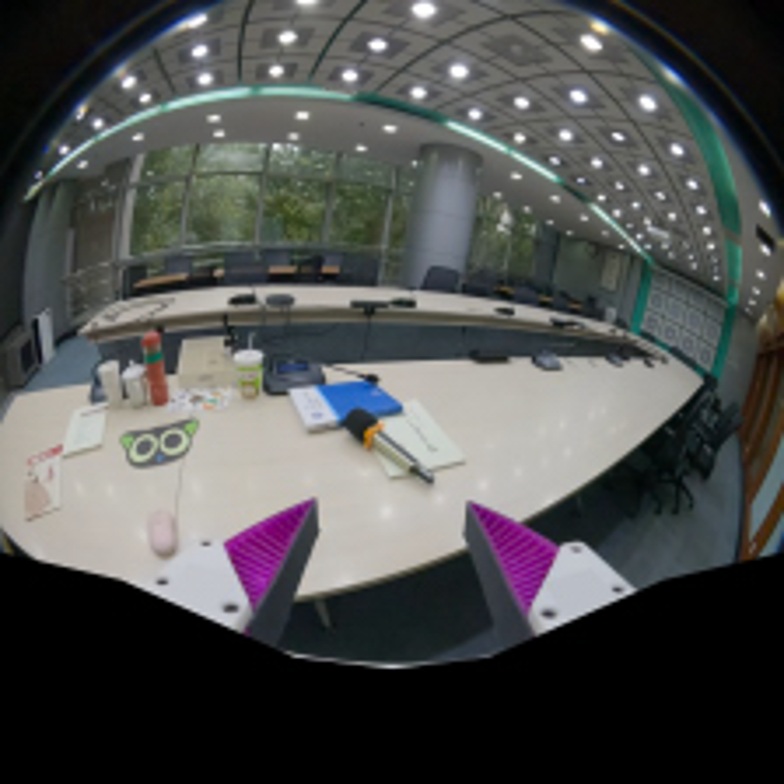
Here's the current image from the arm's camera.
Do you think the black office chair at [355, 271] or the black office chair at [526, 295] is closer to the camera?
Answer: The black office chair at [355, 271].
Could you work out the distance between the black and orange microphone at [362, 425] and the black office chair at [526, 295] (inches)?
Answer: 163.5 inches or so.
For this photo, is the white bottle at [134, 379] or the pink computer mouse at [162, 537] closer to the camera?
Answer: the pink computer mouse
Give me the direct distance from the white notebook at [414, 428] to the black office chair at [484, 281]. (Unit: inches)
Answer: About 167.0 inches apart.
